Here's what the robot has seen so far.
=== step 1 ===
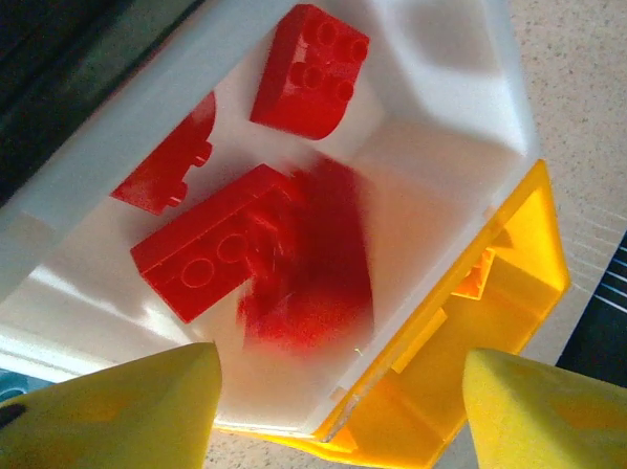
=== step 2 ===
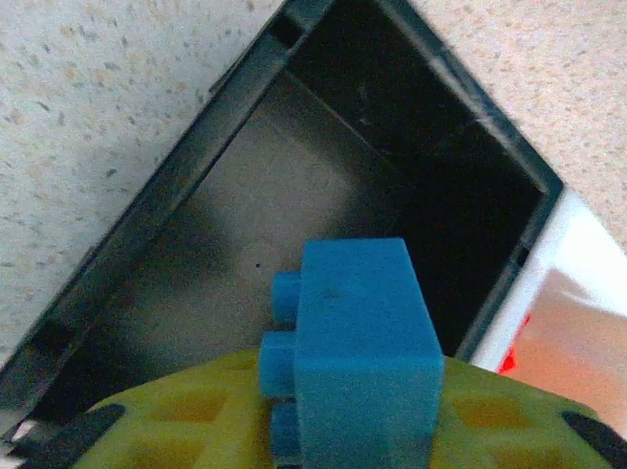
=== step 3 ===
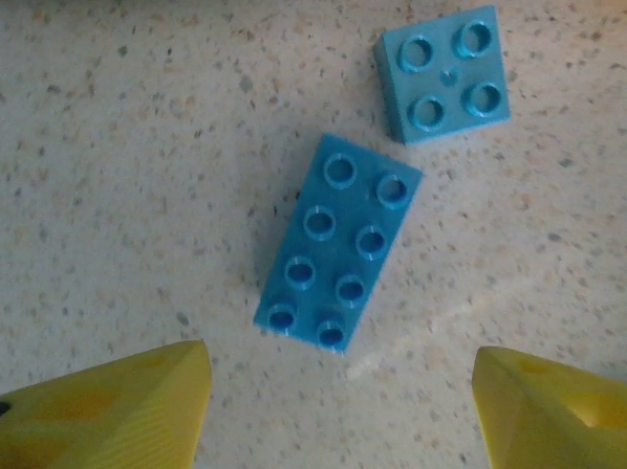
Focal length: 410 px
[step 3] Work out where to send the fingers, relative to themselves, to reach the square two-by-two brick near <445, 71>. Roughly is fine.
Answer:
28 mm to the right; 58 mm up; 51 mm forward
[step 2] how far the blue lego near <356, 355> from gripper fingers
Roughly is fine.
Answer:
40 mm
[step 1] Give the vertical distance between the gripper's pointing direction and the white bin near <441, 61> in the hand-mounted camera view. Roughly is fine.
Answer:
56 mm up
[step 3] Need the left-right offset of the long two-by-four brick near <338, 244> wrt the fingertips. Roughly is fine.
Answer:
1 mm to the left
